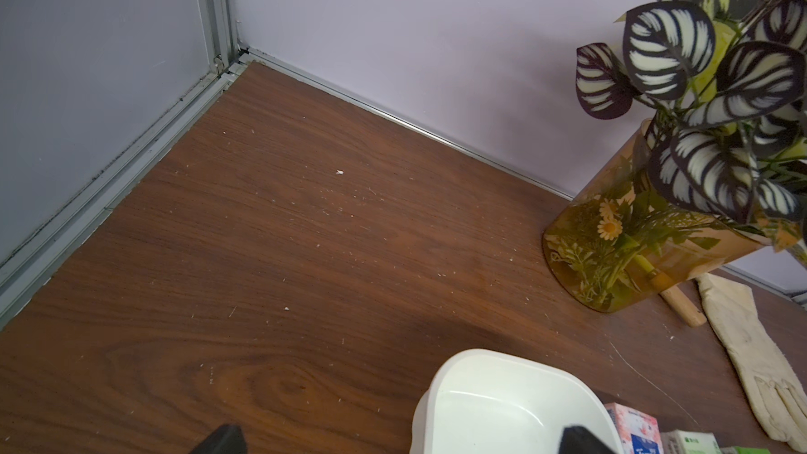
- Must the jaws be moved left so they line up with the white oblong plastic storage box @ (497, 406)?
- no
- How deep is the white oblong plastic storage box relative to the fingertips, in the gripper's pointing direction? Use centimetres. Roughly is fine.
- 13 cm forward.
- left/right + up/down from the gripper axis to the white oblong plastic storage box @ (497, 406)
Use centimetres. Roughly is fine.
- 8 cm right, 15 cm down.
